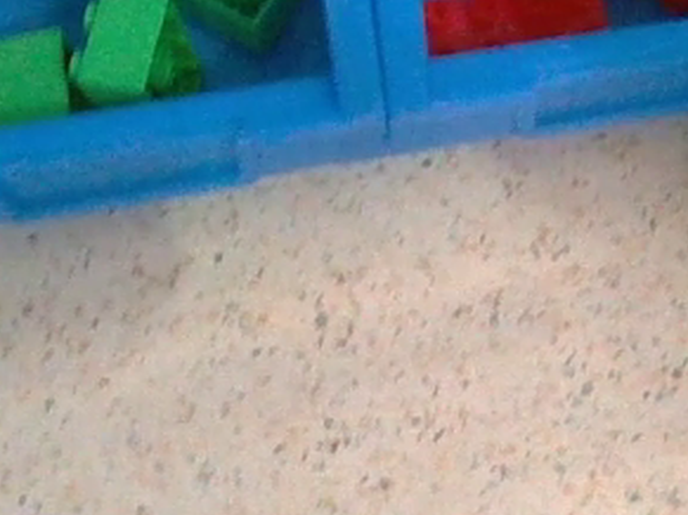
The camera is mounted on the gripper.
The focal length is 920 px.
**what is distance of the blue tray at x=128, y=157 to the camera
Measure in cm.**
25.3 cm

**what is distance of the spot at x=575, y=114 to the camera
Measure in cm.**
27.2 cm

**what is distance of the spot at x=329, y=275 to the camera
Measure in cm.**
29.6 cm

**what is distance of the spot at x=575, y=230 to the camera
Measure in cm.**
29.6 cm

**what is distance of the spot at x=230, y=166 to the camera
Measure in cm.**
26.6 cm

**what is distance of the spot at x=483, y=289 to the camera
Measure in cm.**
29.2 cm

